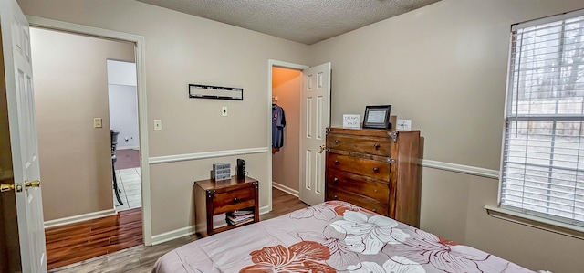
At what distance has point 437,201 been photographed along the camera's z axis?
237 cm

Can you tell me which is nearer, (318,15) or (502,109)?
(502,109)

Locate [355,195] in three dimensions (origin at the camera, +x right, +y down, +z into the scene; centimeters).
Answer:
(63, 58, 249)

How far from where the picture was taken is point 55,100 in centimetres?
282

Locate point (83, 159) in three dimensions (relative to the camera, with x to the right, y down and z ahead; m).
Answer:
(-2.48, 0.27, 3.00)

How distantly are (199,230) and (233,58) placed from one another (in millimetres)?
1954

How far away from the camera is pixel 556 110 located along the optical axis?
173 cm

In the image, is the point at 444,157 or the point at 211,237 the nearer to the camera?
the point at 211,237

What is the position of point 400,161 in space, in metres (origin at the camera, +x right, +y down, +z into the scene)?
(0.93, 0.21, 2.17)

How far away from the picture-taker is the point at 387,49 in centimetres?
268

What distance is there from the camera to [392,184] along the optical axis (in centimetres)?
217

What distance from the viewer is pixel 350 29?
2.99 metres

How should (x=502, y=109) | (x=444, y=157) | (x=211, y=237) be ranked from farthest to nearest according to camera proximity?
(x=444, y=157) → (x=502, y=109) → (x=211, y=237)

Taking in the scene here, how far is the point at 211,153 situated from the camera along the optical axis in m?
2.87

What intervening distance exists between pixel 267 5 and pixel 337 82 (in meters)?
1.33

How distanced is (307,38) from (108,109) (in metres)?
2.66

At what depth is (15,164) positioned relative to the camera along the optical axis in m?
1.19

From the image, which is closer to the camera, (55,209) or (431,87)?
(431,87)

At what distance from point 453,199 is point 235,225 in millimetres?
2102

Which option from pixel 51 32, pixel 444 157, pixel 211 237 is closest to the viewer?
pixel 211 237

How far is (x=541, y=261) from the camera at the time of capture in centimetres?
182

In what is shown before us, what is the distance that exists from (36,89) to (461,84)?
13.9ft

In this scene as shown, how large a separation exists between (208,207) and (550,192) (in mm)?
2728
